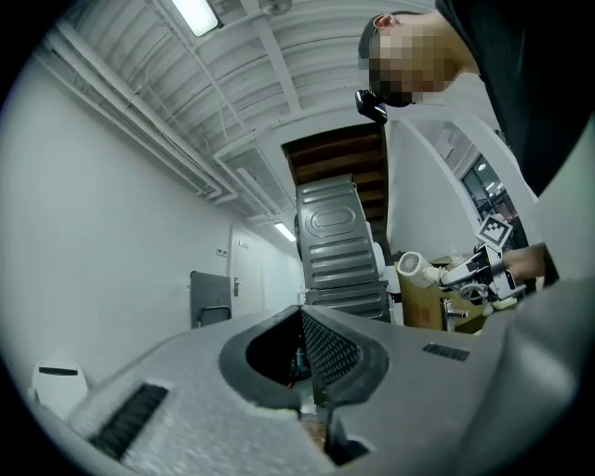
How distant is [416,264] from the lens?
0.974 feet

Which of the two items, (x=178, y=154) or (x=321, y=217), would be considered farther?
(x=178, y=154)

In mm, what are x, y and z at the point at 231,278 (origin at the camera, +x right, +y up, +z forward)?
(-1110, -697, 2179)

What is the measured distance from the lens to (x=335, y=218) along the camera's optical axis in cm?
98.4

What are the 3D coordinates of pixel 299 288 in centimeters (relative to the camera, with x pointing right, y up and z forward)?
(6.4, -185.6, 485.3)

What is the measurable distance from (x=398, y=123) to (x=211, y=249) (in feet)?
9.780

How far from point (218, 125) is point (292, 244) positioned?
4.118 m

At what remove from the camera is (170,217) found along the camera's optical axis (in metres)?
1.316

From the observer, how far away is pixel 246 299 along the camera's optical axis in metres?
2.414

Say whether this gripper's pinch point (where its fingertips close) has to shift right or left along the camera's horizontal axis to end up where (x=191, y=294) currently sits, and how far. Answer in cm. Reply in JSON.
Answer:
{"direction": "left", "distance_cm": 116.0}

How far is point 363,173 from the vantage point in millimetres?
1779

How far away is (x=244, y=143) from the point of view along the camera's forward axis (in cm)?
127.1

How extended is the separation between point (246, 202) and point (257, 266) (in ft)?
4.570

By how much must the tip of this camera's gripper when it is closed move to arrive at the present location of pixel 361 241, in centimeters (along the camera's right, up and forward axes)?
(41.1, 2.5, 77.5)

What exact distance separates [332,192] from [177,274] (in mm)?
1839

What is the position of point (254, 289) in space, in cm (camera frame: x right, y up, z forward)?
(-90.3, -108.7, 272.5)

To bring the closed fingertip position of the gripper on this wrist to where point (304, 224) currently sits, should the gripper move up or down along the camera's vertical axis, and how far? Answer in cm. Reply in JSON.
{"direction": "up", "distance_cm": 14.7}

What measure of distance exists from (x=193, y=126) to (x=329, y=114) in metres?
1.541

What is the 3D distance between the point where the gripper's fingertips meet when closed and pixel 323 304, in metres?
0.822

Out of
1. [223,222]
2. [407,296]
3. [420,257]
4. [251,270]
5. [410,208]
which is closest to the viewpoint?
[420,257]

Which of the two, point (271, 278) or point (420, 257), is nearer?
point (420, 257)

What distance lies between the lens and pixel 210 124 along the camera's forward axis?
3.947 feet

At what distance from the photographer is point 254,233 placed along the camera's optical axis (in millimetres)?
3156

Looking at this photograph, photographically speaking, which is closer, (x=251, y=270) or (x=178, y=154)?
(x=178, y=154)

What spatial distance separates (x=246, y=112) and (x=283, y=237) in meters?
3.489

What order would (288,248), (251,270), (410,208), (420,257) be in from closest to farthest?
1. (420,257)
2. (410,208)
3. (251,270)
4. (288,248)

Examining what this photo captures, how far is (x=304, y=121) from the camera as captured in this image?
118.8cm
